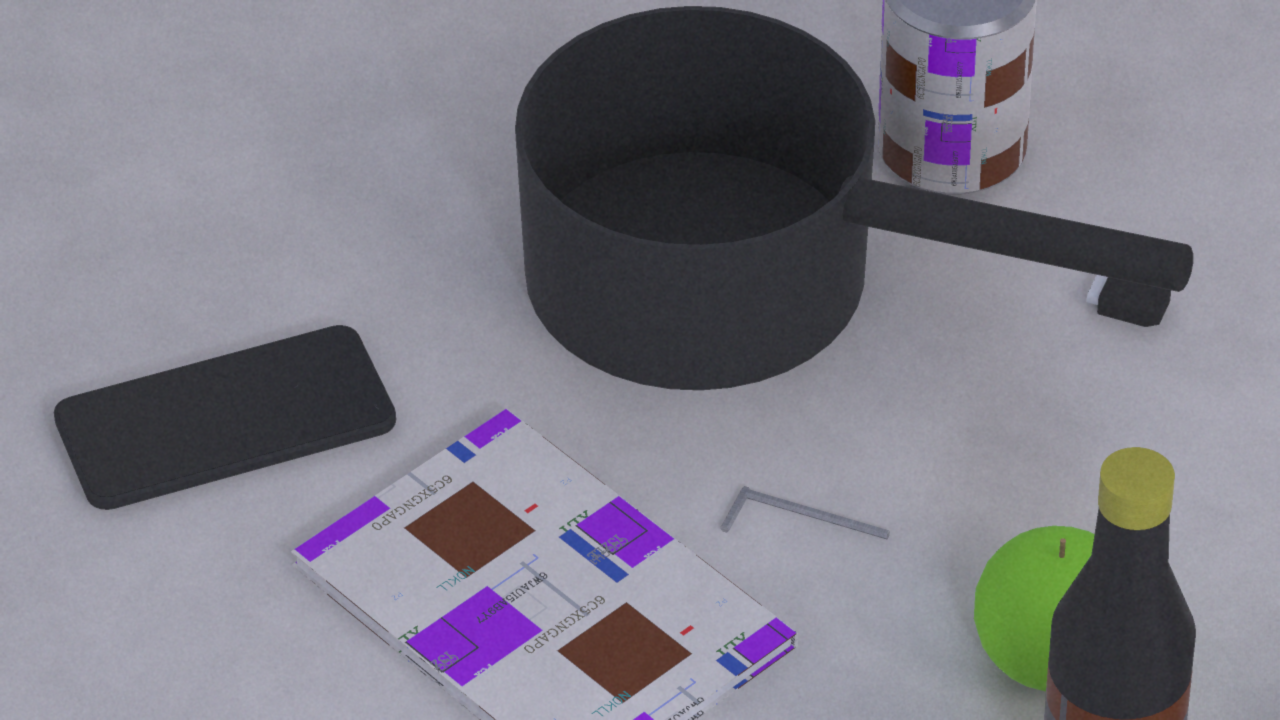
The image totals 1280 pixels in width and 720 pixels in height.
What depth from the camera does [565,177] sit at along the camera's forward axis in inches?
97.96

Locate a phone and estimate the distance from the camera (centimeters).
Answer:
(223, 417), 238.4 centimeters

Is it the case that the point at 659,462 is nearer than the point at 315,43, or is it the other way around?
the point at 659,462

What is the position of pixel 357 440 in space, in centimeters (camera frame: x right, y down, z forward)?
(-13.2, 3.8, 238.1)

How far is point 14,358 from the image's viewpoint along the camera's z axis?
7.955 ft

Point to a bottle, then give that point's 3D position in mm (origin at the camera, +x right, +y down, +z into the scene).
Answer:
[1124, 607], at (198, 101, 2077)

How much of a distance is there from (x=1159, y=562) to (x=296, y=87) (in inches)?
26.04

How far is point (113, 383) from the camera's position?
2412 mm

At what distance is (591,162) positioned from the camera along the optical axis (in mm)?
2498

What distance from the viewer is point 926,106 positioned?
2.46m

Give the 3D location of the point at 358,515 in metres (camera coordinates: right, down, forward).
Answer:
(-0.129, 0.071, 2.337)

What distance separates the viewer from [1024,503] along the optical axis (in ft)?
7.72

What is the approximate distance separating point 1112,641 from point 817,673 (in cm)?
22.8

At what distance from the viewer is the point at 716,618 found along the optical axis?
2.29 m

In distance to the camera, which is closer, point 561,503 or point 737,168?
point 561,503

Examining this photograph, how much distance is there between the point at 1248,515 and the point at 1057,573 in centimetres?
15.4

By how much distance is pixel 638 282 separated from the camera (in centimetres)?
235.9

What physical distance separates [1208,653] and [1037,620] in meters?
0.10
